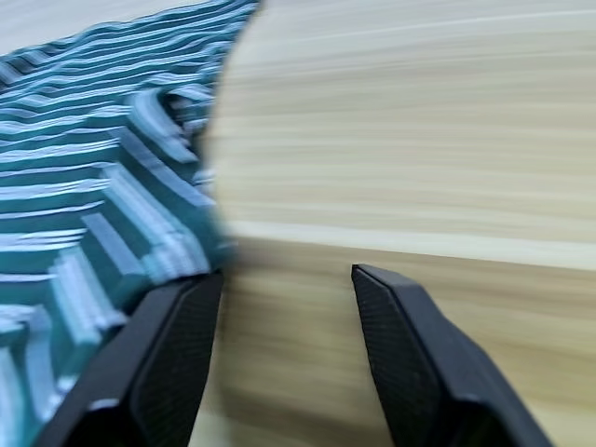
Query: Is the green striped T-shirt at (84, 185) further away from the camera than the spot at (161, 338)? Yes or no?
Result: Yes
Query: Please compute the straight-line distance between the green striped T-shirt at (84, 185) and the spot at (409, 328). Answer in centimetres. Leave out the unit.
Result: 16.6
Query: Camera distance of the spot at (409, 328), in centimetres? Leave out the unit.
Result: 6.3
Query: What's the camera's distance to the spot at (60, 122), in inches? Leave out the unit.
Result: 7.3
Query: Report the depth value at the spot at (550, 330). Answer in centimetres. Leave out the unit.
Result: 8.9
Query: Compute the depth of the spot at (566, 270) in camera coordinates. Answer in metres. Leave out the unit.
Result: 0.094
